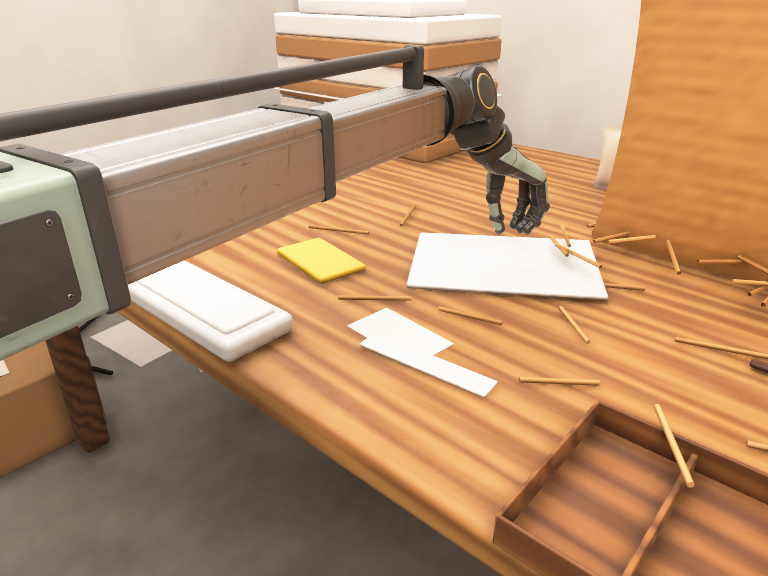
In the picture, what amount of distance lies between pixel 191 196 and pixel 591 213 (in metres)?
0.977

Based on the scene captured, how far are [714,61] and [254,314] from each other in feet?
2.424

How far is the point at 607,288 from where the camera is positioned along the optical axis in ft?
2.968

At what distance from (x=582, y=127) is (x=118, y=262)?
1962mm

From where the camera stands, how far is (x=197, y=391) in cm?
186.9

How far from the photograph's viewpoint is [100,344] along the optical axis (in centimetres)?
211.3

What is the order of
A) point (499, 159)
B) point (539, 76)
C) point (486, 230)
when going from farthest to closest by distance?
point (539, 76) → point (486, 230) → point (499, 159)

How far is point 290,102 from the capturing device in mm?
1823

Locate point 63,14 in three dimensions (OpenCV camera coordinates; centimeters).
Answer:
(-110.9, -94.7, 201.7)

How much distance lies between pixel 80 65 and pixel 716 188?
2.118 m

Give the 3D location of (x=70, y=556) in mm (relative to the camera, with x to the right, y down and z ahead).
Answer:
(-715, 612, 1329)

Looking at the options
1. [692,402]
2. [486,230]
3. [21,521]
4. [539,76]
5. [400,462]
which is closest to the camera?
[400,462]

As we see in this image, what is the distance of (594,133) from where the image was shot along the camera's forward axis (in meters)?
2.019

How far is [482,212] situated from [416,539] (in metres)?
0.777

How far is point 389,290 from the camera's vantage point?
898 millimetres

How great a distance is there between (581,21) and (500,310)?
4.892ft

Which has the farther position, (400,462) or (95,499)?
(95,499)

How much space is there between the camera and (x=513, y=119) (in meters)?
2.204

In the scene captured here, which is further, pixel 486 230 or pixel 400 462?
pixel 486 230

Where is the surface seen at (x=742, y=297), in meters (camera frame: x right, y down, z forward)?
(0.541, 0.014, 0.879)

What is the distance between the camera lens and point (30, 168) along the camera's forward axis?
0.337 meters

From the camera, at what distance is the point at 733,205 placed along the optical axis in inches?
34.65

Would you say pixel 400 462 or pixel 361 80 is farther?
pixel 361 80
